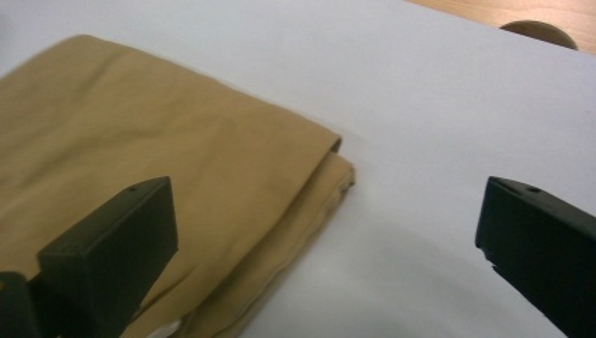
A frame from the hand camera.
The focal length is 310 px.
lens-to-surface at (111, 302) distance (centimetres) = 6.3
the surface at (443, 62) camera depth (centimetres) = 16.8
the surface at (350, 124) depth value (centimetres) = 15.9
shallower of the surface at (215, 266) and the surface at (159, 80) = surface at (215, 266)
the surface at (290, 192) camera depth (centimetres) = 12.3
